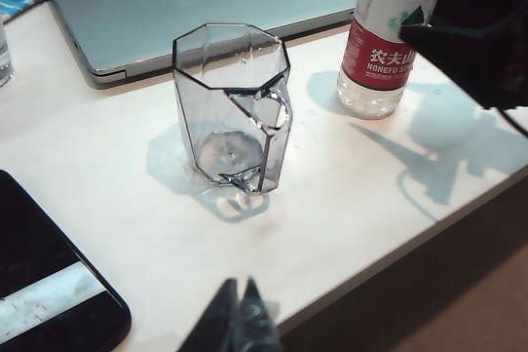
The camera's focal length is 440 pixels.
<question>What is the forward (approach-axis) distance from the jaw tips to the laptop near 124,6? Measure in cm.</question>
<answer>40.9 cm.</answer>
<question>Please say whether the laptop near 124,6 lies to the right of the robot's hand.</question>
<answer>No.</answer>
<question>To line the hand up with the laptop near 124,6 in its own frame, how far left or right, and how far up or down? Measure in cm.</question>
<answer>Left 16.5 cm / down 4.6 cm.</answer>
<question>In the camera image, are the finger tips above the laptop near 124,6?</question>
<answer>No.</answer>
